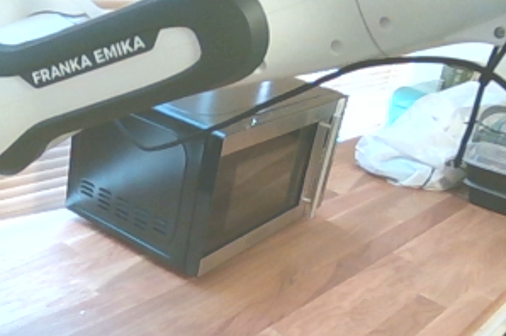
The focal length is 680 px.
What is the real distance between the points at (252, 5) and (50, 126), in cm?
15.2
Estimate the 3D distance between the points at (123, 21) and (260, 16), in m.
0.08
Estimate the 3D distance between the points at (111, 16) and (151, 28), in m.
0.03
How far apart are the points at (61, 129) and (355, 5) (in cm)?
19.6
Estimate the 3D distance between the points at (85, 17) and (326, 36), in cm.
21.2
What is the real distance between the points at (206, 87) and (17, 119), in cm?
13.0
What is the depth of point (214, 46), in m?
0.38
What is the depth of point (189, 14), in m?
0.38
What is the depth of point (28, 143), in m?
0.46
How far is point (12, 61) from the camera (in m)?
0.43
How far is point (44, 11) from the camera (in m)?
0.52
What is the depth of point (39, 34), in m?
0.49
